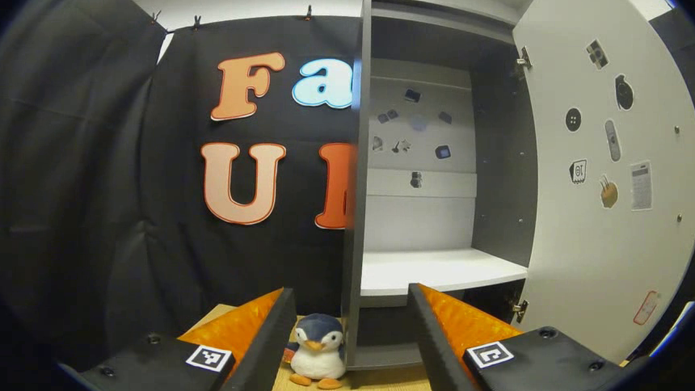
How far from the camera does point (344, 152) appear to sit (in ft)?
2.488

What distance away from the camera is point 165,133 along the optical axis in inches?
29.31

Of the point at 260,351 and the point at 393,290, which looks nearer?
the point at 260,351

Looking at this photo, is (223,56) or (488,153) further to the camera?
(223,56)

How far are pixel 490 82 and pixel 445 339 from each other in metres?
0.709

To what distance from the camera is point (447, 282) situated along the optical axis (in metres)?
0.399

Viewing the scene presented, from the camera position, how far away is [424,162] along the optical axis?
660mm

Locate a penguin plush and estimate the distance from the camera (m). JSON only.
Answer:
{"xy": [318, 359], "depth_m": 0.429}

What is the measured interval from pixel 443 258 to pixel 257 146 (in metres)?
0.647

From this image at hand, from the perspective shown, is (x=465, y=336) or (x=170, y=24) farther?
(x=170, y=24)

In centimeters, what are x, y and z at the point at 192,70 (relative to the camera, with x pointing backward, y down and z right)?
(-75.7, -53.2, -60.4)

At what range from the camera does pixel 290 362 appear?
1.480 feet

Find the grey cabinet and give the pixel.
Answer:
(355, 202)

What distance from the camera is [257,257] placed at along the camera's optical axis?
2.539 feet

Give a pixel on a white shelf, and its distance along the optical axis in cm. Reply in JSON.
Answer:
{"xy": [438, 271], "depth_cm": 46.8}

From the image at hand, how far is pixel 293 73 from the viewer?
787 millimetres

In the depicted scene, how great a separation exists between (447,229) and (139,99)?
1153 mm

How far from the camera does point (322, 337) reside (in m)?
0.418

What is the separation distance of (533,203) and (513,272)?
0.521 ft

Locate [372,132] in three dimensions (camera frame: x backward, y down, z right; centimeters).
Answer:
(-65.0, -18.4, 6.7)
